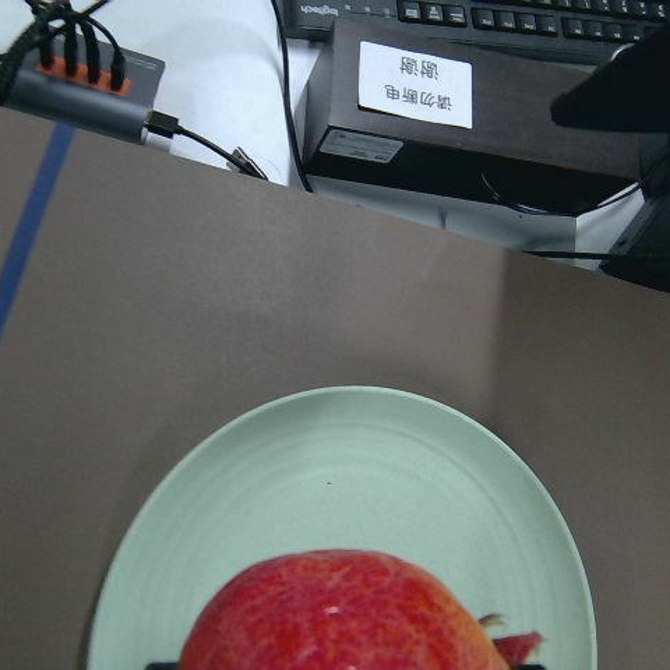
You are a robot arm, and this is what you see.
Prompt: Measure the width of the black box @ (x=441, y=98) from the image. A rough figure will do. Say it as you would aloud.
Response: Ten centimetres.

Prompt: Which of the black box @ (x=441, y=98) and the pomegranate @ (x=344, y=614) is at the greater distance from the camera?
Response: The black box.

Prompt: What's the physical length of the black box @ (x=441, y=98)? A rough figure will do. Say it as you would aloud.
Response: Twenty-four centimetres.

